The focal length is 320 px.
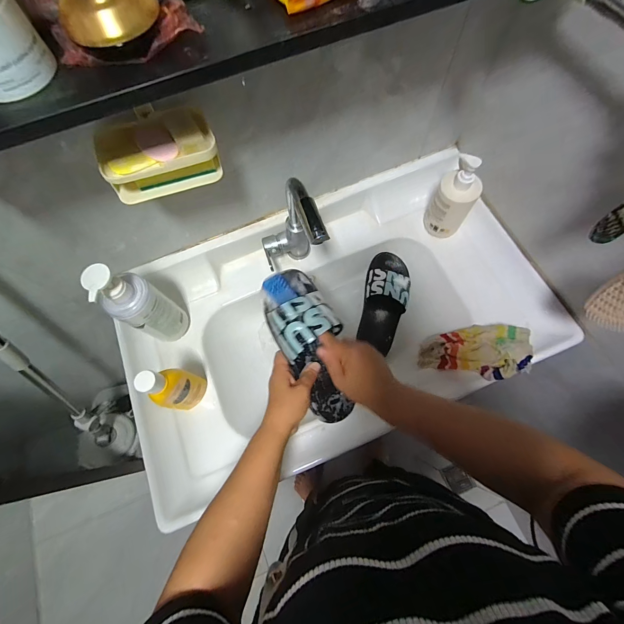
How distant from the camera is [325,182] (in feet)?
2.12

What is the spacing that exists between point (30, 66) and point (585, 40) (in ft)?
2.09

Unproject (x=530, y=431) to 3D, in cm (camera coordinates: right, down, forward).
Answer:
(23.5, 12.9, 34.2)

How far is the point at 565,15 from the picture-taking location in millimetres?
431

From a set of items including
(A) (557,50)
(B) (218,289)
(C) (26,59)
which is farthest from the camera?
(B) (218,289)

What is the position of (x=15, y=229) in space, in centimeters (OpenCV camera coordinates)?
(-44.2, -12.3, 47.2)

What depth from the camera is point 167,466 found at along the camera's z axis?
22.45 inches

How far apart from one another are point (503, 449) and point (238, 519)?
11.97 inches

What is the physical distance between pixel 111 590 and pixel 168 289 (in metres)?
1.51

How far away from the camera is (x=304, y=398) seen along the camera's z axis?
44.2 centimetres

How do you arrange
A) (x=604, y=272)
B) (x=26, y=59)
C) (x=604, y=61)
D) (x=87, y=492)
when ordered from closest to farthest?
(x=26, y=59) < (x=604, y=61) < (x=604, y=272) < (x=87, y=492)

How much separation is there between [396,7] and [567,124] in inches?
14.83

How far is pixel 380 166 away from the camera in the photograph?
27.39 inches

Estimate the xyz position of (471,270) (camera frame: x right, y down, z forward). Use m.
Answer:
(0.340, -0.088, 0.677)

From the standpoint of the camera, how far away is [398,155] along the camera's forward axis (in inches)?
27.22

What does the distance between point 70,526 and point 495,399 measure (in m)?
1.69

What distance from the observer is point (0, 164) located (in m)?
0.41

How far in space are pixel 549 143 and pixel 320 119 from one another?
0.38 metres

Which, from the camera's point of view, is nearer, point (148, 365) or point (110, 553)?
point (148, 365)

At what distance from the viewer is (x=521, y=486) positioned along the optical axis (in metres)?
0.34

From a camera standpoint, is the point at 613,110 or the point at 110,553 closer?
the point at 613,110

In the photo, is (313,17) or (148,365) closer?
(313,17)

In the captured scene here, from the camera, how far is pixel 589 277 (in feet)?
1.82
